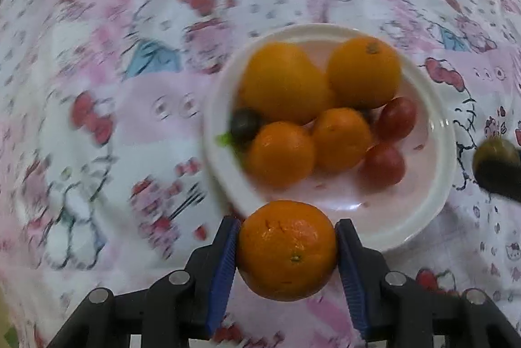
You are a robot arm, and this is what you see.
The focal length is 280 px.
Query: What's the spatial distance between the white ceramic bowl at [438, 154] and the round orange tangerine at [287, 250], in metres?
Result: ~0.170 metres
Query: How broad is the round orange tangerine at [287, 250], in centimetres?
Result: ~3.8 centimetres
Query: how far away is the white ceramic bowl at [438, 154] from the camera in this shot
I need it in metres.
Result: ~0.206 metres
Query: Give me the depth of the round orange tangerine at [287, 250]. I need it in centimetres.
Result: ~9.6 centimetres
